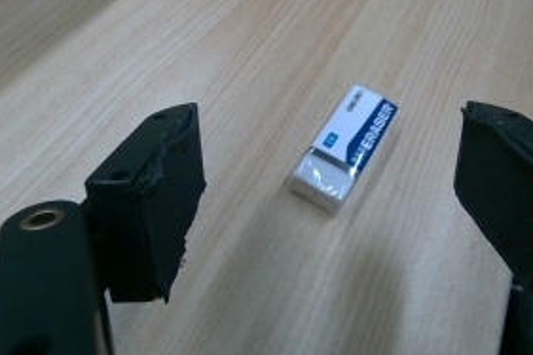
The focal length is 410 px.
1. I need the width of the eraser at [334, 160].
17 mm
2. Determine the length of the eraser at [334, 160].
[a] 9 mm
[b] 42 mm
[c] 20 mm
[d] 4 mm
[b]
3. Estimate the camera's range to the eraser at [334, 160].
[a] 125 mm
[b] 32 mm
[c] 63 mm
[d] 16 mm
[a]
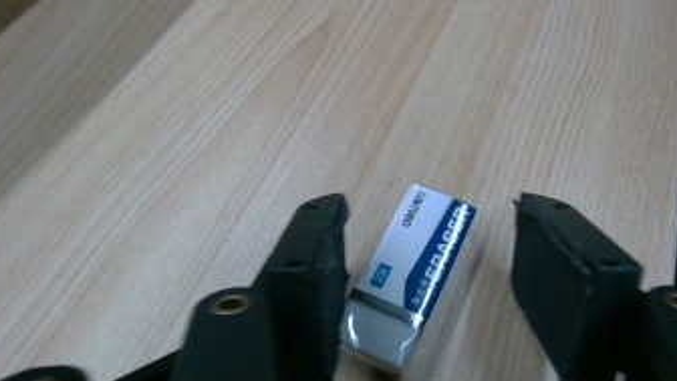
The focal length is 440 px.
4. Estimate the camera's range to the eraser at [393, 297].
[a] 151 mm
[b] 57 mm
[c] 93 mm
[c]
